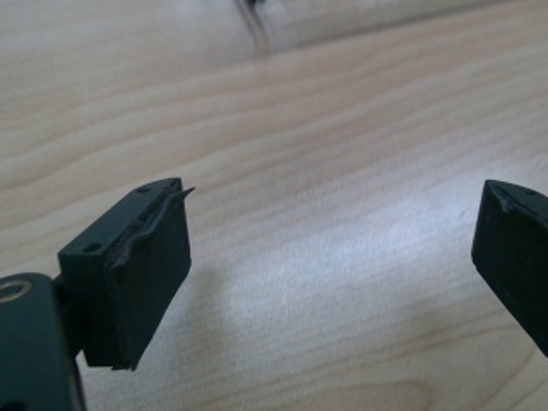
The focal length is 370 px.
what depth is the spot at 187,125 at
153 millimeters.
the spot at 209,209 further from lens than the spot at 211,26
No.
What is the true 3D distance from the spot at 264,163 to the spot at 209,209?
27 millimeters.
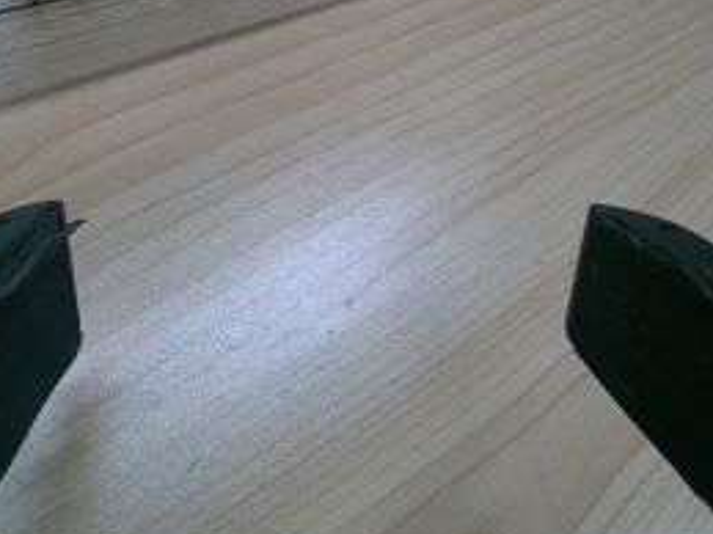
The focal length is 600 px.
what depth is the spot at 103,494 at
107 millimeters.
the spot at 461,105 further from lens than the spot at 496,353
Yes.
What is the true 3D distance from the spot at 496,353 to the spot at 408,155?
61 millimeters.
